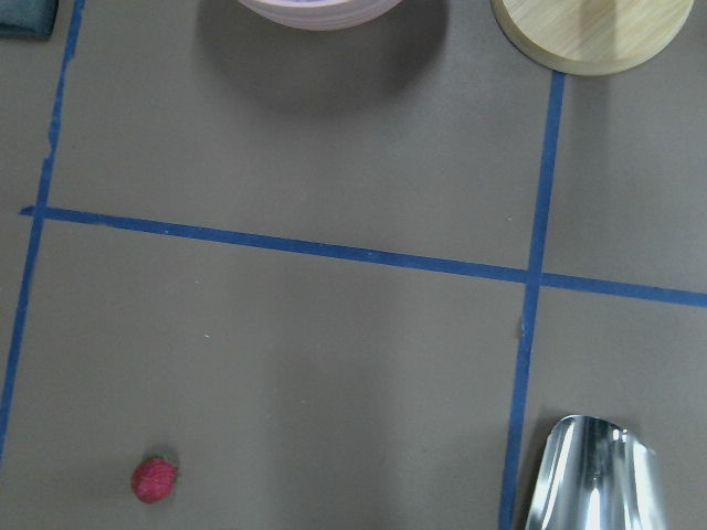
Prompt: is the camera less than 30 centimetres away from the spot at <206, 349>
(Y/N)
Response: N

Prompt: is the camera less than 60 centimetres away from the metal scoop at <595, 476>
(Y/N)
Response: Y

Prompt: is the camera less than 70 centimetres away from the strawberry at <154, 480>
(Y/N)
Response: Y

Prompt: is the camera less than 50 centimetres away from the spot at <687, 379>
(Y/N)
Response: Y

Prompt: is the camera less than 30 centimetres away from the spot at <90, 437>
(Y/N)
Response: N

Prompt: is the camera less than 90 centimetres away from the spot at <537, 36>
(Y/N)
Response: Y

